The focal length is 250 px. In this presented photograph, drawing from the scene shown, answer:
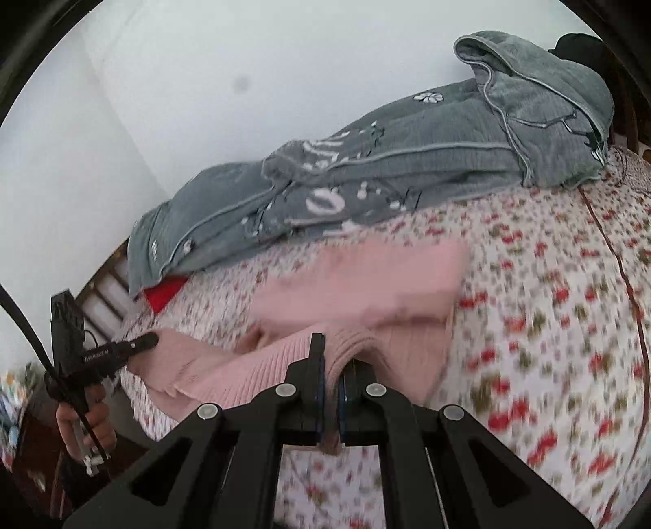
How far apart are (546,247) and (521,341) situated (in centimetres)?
18.2

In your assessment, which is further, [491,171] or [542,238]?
[491,171]

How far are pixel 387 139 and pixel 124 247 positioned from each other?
1.224m

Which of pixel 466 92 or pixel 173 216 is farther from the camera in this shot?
pixel 173 216

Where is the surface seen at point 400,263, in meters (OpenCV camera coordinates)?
(0.107, -0.021, 0.378)

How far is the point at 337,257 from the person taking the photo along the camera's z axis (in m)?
0.496

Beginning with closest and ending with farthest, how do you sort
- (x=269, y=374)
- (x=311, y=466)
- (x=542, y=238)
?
(x=269, y=374) < (x=311, y=466) < (x=542, y=238)

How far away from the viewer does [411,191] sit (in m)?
0.508

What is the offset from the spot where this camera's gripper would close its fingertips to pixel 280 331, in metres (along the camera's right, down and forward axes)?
(-0.079, 0.047, 0.252)

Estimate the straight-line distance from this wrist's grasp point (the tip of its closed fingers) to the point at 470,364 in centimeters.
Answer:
18.4

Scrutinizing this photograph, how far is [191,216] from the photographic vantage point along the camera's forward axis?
2.405ft

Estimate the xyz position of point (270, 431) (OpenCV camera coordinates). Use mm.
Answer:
(-17, 44, 61)

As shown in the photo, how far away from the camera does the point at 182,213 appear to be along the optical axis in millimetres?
761

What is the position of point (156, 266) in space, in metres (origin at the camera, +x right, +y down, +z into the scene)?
(-0.712, -0.045, 0.844)

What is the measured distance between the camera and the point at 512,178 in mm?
403

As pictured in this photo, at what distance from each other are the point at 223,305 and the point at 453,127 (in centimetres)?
70.2

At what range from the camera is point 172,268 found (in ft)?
2.784

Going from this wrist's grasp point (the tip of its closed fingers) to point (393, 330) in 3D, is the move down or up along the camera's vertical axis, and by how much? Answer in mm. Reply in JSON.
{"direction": "down", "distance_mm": 28}

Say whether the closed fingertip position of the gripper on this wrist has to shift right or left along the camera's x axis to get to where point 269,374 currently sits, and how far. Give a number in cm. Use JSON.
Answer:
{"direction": "left", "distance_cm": 3.7}

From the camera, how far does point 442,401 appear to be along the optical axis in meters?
0.212

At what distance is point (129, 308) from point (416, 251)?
125.9 cm

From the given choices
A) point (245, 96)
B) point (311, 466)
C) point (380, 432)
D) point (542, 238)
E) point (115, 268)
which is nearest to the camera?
point (380, 432)

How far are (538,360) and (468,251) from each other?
0.191 metres

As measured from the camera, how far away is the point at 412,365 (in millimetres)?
249

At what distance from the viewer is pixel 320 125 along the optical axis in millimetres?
768

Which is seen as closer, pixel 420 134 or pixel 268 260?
pixel 420 134

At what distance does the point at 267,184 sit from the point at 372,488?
732 millimetres
